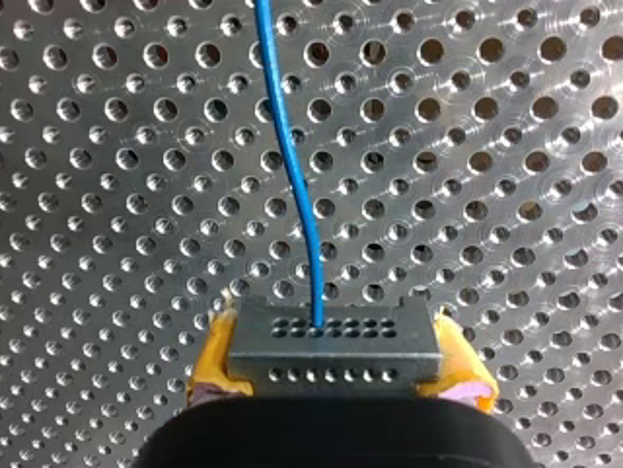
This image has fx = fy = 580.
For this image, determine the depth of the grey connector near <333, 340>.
12.4 cm
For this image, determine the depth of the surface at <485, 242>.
23.5 cm
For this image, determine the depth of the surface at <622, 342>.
24.7 cm
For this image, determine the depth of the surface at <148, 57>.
22.3 cm
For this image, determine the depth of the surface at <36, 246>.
27.1 cm
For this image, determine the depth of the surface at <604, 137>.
21.0 cm
